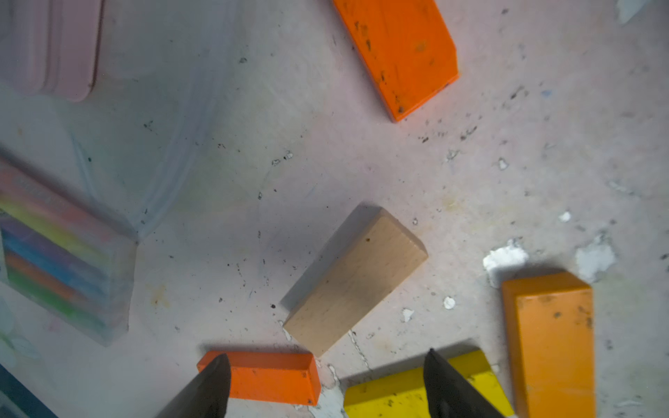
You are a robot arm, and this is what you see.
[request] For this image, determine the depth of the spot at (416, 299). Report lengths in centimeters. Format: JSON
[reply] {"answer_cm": 13}
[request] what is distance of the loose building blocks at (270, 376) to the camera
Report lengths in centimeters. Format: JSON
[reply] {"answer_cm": 16}
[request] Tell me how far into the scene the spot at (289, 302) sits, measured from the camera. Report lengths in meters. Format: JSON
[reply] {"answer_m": 0.15}
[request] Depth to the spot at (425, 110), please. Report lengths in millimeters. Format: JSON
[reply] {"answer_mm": 103}
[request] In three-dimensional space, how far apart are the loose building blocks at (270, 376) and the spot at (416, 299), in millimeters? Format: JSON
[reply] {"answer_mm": 108}
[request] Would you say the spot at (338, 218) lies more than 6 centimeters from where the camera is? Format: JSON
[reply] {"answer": true}
